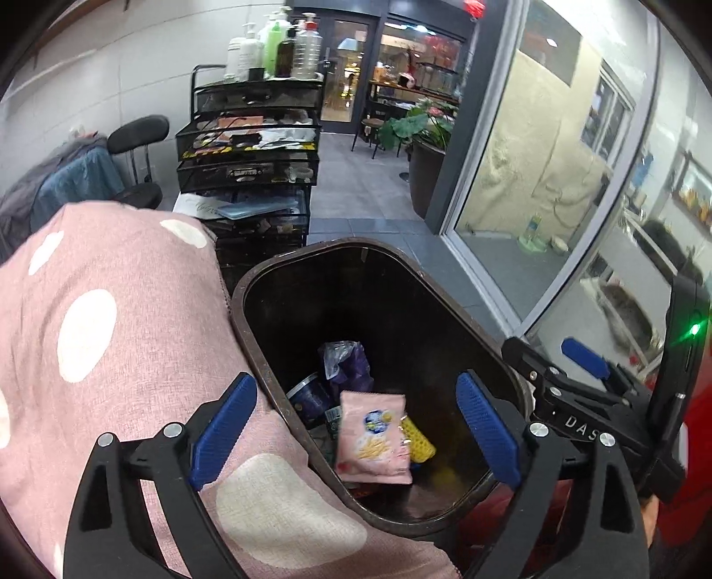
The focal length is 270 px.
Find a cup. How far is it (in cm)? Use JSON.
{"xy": [312, 397], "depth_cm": 42.0}
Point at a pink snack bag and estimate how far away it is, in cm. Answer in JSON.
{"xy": [373, 439], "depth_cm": 35.1}
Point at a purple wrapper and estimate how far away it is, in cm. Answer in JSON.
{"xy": [349, 365], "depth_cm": 41.9}
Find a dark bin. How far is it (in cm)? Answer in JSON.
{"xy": [249, 285], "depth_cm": 25.9}
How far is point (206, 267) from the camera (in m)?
0.257
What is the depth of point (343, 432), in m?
0.354
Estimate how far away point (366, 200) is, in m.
2.081
